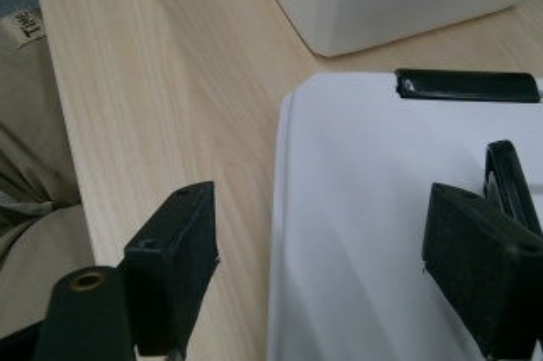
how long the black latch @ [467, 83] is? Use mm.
67
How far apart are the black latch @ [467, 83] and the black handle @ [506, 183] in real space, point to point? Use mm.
82
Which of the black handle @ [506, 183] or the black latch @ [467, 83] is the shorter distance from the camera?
black handle
